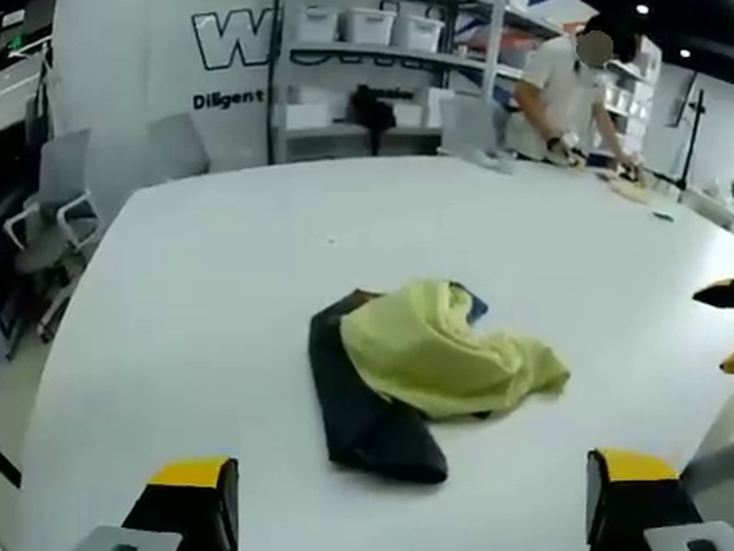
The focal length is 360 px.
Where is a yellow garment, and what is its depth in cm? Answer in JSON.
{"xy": [412, 345], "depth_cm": 32.4}
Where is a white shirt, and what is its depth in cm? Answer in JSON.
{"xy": [568, 88], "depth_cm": 132.8}
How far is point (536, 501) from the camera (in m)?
0.253
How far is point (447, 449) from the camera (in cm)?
29.5
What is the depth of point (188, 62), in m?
1.687
